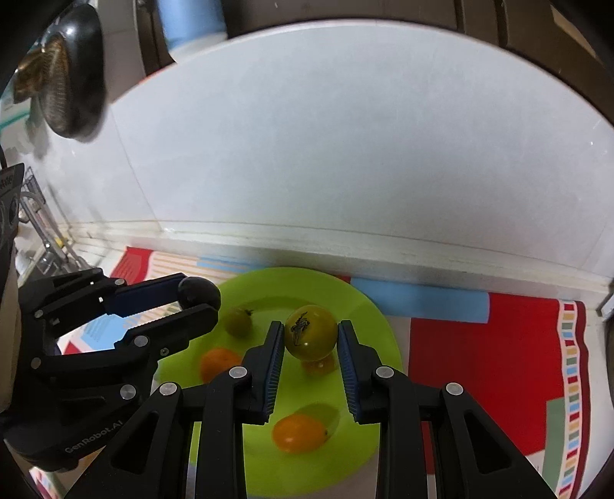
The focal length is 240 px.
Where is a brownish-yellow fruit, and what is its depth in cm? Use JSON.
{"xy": [310, 338], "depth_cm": 10.9}
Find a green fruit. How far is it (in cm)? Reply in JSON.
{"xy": [237, 319], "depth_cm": 20.6}
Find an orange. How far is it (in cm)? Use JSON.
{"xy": [216, 361], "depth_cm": 16.4}
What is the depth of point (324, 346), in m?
0.11
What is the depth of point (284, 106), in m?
0.15
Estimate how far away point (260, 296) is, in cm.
23.5
